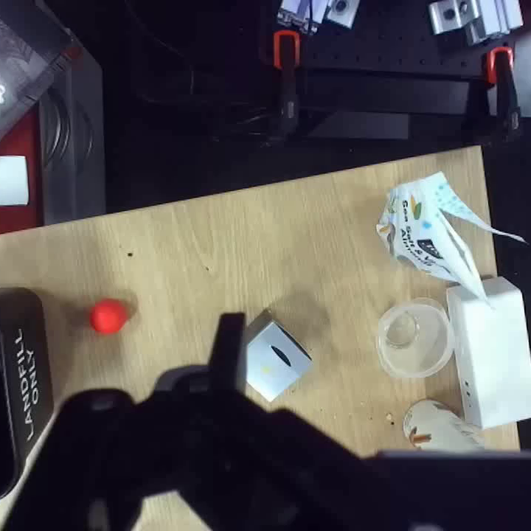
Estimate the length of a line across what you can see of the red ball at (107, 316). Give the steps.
Actual span ≈ 3.9 cm
Endpoints: (91, 316), (127, 316)
Apparent span = 127 − 91 = 36 px
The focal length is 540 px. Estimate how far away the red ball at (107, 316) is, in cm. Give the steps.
Depth = focal length × actual span / apparent span = 540 × 3.9 / 36 = 58.5 cm
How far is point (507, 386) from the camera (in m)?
0.686
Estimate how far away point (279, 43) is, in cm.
59.1
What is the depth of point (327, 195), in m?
0.669
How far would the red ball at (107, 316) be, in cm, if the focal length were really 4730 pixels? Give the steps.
Depth = focal length × actual span / apparent span = 4730 × 3.9 / 36 = 512.4 cm
